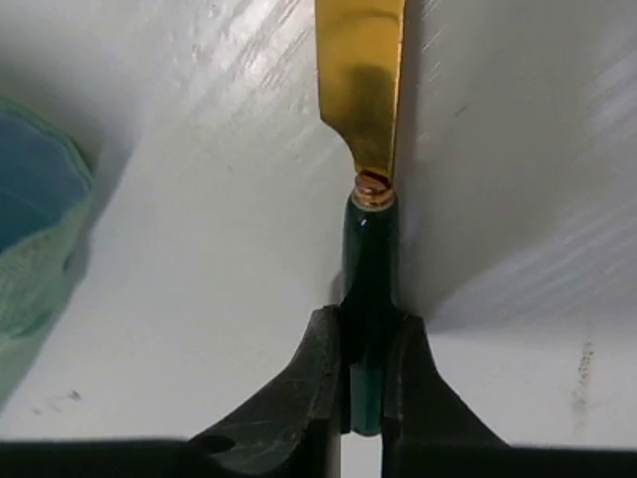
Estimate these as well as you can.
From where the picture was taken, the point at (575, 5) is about 9.1 centimeters away.
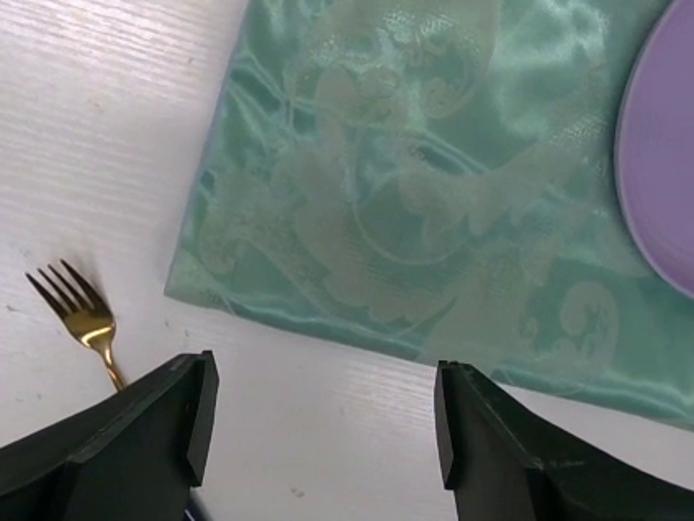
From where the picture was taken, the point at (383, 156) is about 32.4 centimeters away.
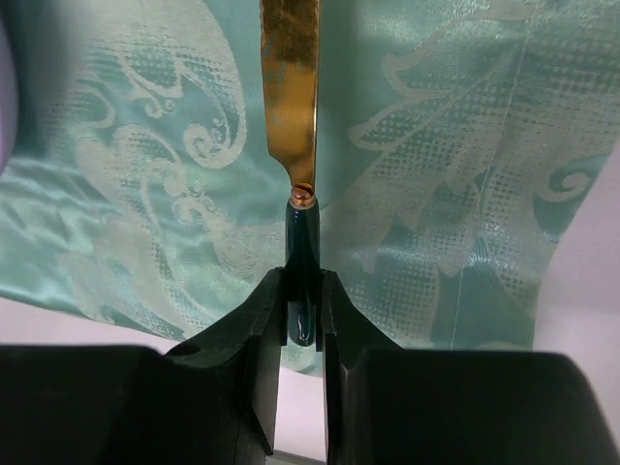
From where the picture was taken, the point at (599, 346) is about 16.5 centimeters away.
